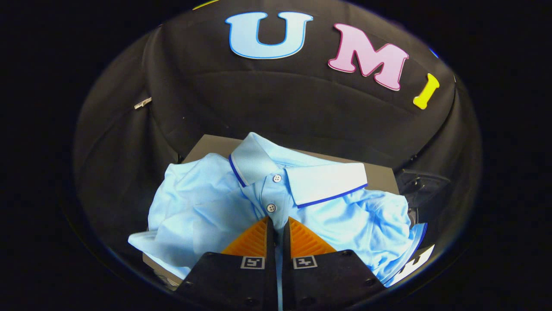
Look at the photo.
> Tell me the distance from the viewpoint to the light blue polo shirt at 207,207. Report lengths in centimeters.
The light blue polo shirt at 207,207 sits about 14.8 cm away.
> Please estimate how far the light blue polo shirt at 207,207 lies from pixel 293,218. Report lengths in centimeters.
Somewhere around 10.4 cm.
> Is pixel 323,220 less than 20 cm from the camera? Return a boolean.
true
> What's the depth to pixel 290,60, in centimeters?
Around 42.2 cm.
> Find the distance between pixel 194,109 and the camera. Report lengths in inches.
Approximately 25.0 in.
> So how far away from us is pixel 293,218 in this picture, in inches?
5.7 in.
